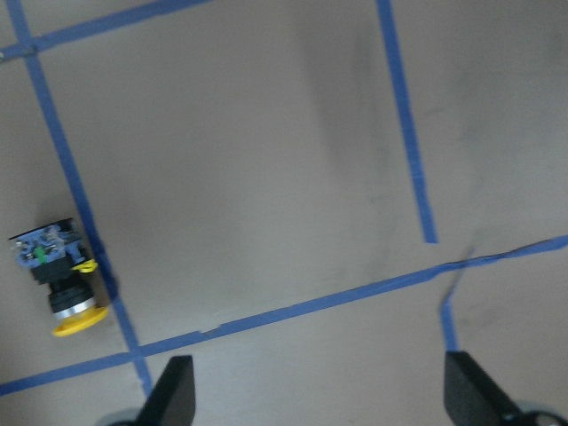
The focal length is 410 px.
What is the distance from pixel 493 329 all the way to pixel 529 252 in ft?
0.221

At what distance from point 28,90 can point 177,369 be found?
0.813 ft

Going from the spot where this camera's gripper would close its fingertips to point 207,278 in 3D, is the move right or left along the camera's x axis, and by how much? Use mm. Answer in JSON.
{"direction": "left", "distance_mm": 72}

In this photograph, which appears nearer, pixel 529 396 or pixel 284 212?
pixel 284 212

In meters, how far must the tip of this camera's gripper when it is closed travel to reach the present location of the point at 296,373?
0.185

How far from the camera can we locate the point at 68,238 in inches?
11.29

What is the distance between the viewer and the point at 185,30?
0.279 metres

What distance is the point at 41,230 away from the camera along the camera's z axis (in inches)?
10.81

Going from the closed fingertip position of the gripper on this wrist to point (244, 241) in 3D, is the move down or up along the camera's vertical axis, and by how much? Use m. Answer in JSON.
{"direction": "up", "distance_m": 0.037}

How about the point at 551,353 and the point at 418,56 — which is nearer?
the point at 418,56

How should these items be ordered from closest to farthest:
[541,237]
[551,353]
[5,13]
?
[5,13] < [541,237] < [551,353]

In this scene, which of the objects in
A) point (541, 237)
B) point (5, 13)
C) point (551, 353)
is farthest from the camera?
point (551, 353)

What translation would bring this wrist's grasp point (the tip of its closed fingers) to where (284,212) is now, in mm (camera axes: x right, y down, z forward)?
(-13, -59, 145)

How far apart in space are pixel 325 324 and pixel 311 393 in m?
0.062

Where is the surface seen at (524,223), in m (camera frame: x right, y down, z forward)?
(0.180, 0.007, 0.311)

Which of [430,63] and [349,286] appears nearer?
[430,63]

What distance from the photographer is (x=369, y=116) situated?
0.293 m

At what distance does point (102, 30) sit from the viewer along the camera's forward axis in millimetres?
278

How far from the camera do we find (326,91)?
0.289m

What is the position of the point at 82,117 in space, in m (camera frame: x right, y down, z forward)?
(-0.142, -0.068, 0.288)

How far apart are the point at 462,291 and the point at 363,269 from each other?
81 millimetres

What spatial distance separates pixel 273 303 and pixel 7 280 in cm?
20.3

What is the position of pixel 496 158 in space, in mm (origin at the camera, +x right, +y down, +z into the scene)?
(154, -41, 300)

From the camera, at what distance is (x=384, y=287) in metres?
0.319

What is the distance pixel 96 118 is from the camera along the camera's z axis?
0.947 feet

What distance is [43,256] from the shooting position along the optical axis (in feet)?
0.911

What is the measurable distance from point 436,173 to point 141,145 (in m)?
0.214
